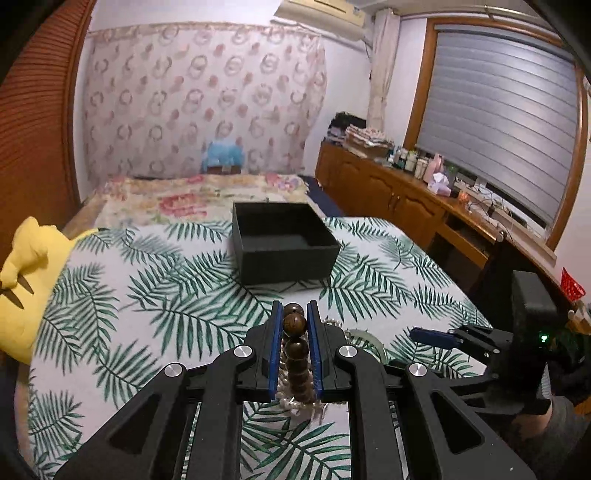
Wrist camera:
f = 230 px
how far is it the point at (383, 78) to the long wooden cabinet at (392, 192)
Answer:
Around 49.6in.
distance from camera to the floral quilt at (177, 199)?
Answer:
Estimated at 41.5in.
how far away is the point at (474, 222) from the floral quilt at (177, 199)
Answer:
That's roughly 63.1in.
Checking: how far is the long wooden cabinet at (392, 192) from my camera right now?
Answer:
Depth: 57.5in.
